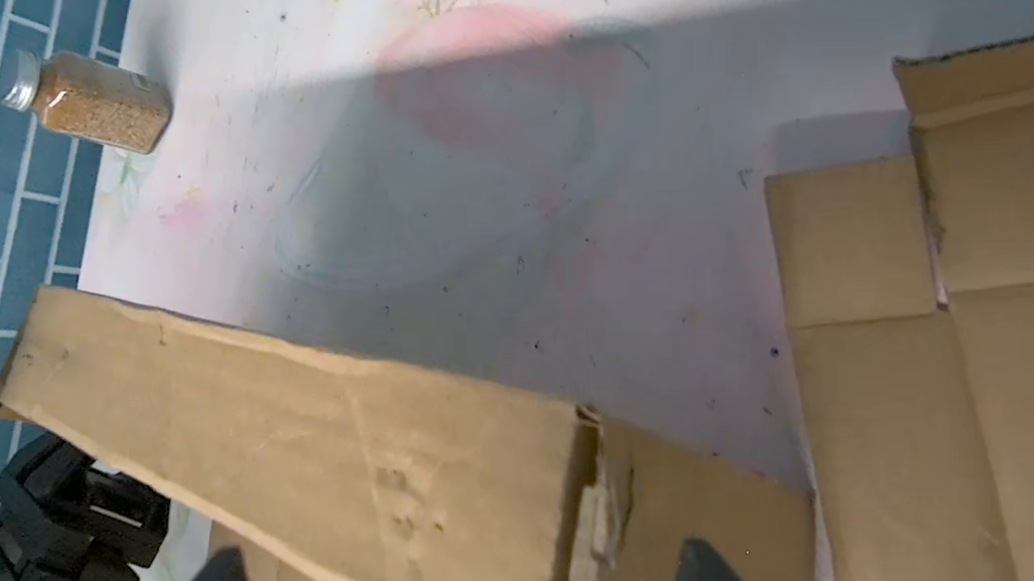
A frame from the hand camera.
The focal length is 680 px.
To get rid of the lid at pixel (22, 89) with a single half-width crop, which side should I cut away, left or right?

left

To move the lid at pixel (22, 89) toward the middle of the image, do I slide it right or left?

right

